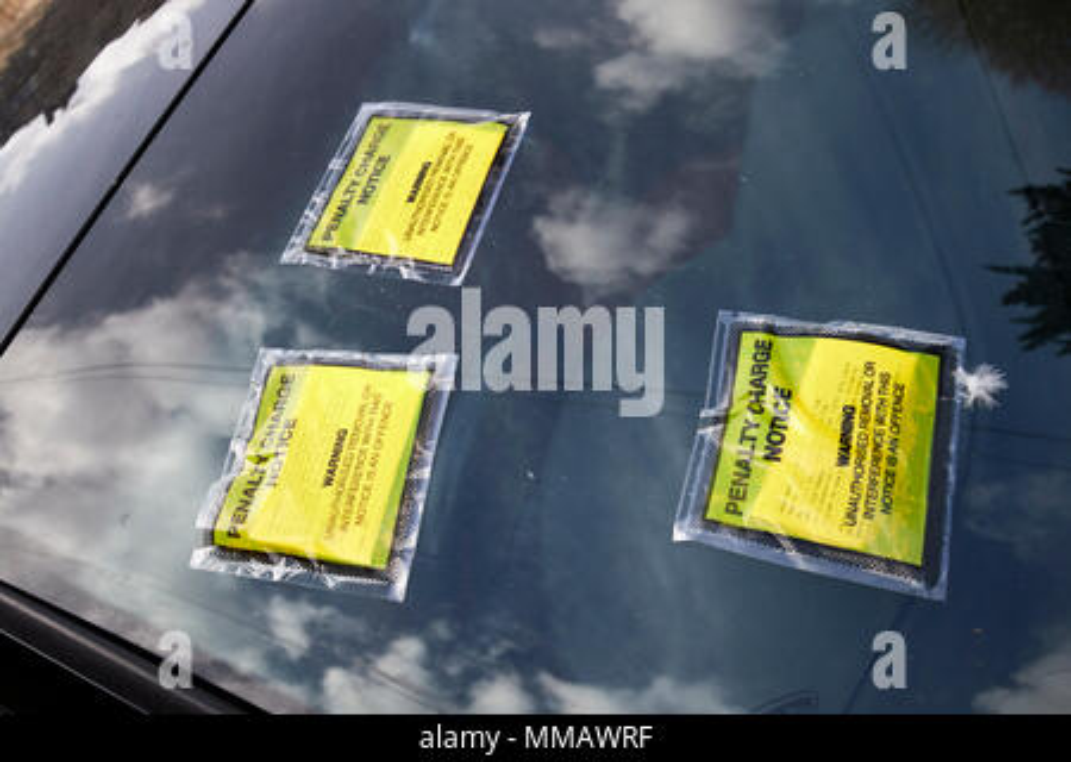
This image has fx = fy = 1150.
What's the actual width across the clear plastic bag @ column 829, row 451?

approx. 16 centimetres

